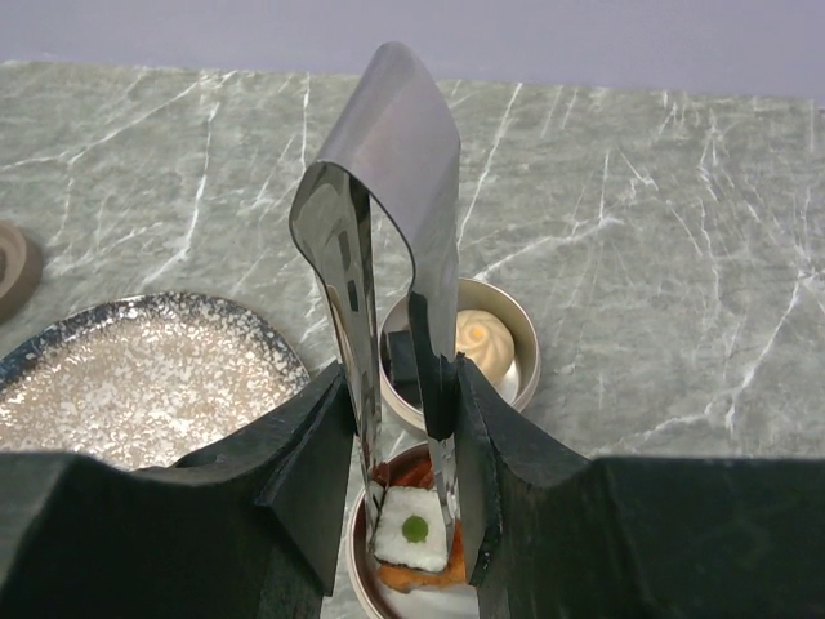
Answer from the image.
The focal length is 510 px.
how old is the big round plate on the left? Can't tell its age from a photo.
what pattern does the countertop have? It's grey-green with pale, marble-like veins running across it.
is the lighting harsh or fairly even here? fairly even, no harsh shadows
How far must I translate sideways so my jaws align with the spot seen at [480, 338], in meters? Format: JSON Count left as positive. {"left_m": -0.045}
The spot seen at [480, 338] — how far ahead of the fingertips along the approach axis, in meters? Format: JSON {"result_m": 0.130}
